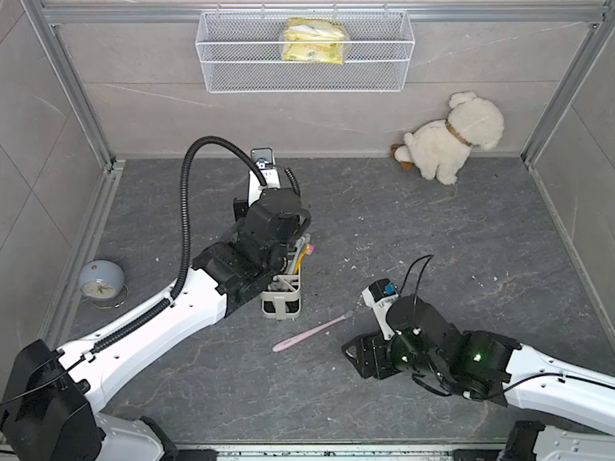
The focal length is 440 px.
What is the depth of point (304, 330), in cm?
91.8
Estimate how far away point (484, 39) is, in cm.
100.0
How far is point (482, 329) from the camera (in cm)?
92.1
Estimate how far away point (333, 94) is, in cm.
111.1
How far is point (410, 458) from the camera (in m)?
0.775
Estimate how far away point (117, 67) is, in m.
1.053
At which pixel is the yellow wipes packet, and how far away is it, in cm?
(307, 39), 89.5 cm
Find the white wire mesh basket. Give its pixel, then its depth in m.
(263, 50), 0.917 m
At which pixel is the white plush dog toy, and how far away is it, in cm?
(439, 150), 111.6 cm
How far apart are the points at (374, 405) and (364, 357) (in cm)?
19.0
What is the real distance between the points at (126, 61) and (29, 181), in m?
0.347
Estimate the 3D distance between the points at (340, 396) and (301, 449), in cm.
11.3
